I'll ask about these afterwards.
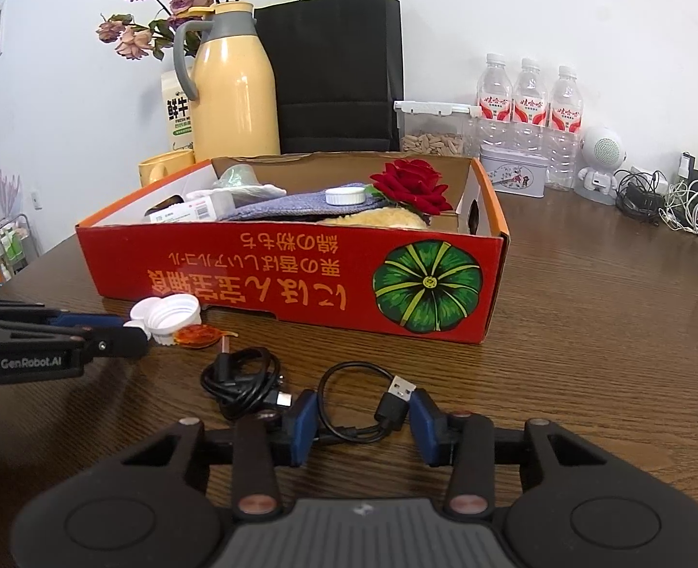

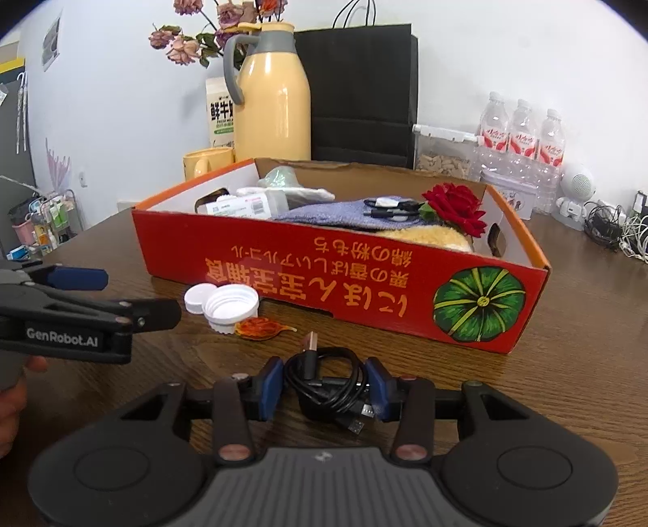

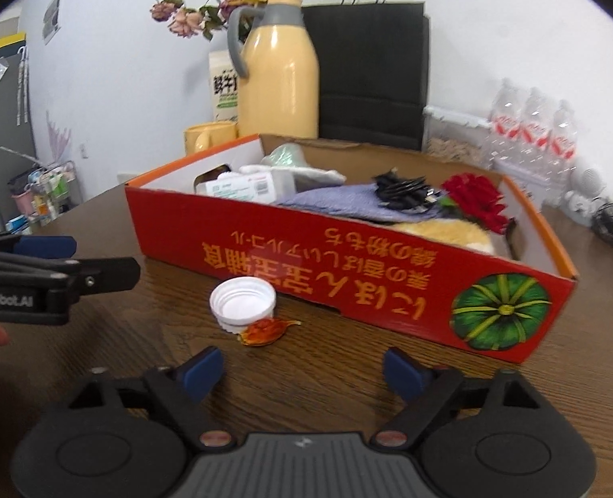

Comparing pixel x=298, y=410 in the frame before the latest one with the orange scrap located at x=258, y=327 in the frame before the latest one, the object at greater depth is the orange scrap located at x=258, y=327 in the frame before the latest one.
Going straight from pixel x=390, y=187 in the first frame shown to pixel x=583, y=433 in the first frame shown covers 19.4 centimetres.
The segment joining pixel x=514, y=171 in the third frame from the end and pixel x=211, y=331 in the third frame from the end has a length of 47.0 centimetres.
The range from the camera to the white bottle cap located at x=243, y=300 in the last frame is 18.2 centimetres.
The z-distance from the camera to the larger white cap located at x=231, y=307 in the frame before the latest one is 20.2 centimetres.
